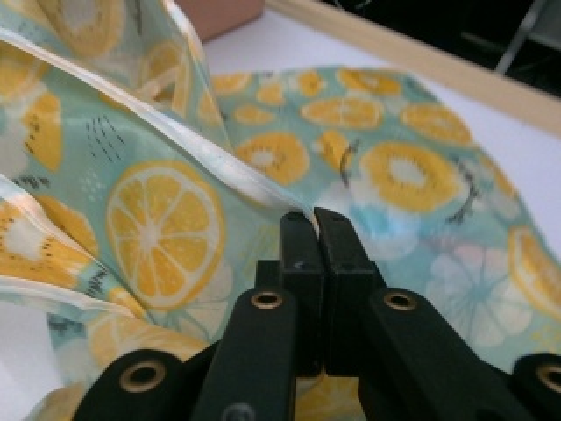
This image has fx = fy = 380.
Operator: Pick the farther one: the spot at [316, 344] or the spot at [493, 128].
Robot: The spot at [493, 128] sits farther back.
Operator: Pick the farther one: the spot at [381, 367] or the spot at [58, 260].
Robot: The spot at [58, 260] sits farther back.
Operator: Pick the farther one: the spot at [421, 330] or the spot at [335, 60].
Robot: The spot at [335, 60] sits farther back.
